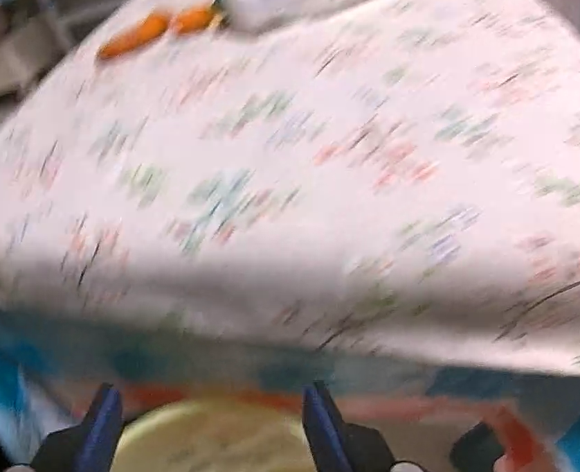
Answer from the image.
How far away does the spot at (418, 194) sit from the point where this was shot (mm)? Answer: 168
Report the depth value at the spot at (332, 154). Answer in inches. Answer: 7.6
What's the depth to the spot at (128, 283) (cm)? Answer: 17.7
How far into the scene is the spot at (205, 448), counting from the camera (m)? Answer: 0.348
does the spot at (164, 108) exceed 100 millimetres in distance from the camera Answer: yes
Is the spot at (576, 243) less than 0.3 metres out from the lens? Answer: yes
